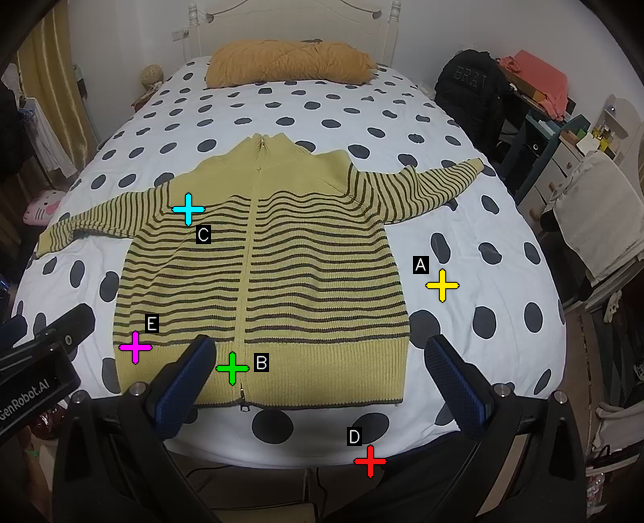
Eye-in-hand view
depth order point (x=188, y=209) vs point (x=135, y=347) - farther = point (x=188, y=209)
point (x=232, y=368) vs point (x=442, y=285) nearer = point (x=232, y=368)
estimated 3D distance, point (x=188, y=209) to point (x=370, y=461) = 60 centimetres
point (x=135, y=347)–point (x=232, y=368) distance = 18 centimetres
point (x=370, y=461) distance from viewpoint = 31 centimetres
